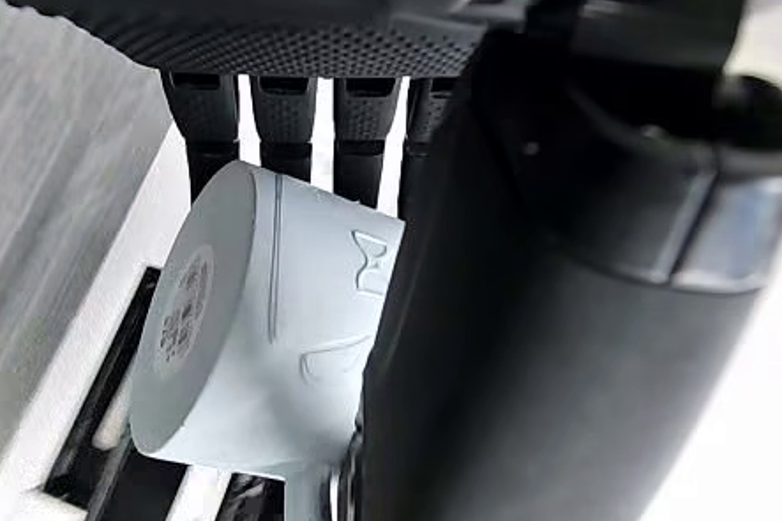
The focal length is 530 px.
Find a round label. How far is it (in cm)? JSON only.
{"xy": [193, 286], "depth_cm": 12.2}
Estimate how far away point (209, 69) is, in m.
0.10
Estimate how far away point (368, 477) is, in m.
0.07
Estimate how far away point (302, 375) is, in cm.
10.1
